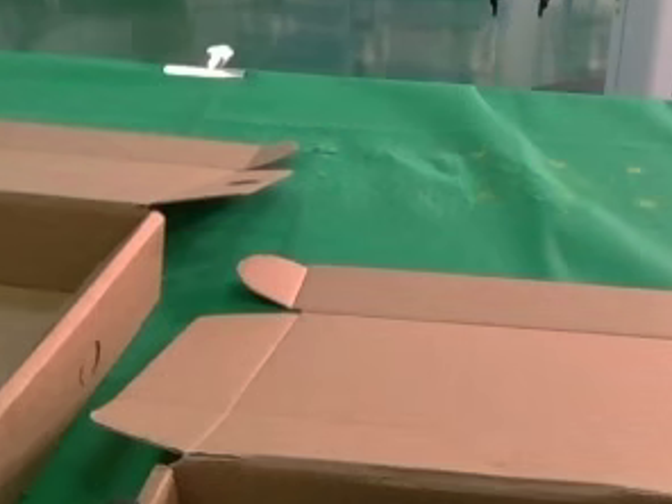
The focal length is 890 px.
<question>From the viewpoint of this shot, is the point at (334, 264) under 46 cm away?</question>
<answer>No.</answer>
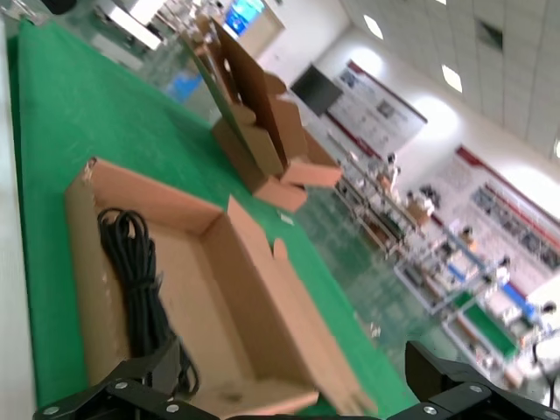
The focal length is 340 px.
<question>From the viewpoint of this shot, is the empty box at (218, 289) under 20 cm away?</question>
<answer>No.</answer>
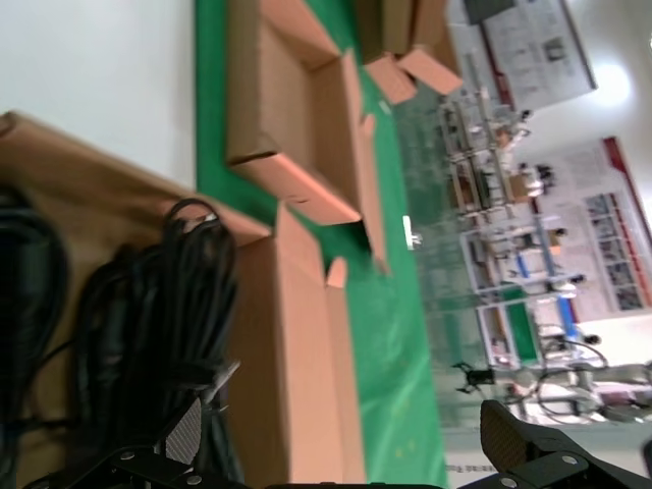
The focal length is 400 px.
<question>From the viewpoint of this shot, is the point at (287, 263) under 80 cm away?</question>
<answer>Yes.</answer>
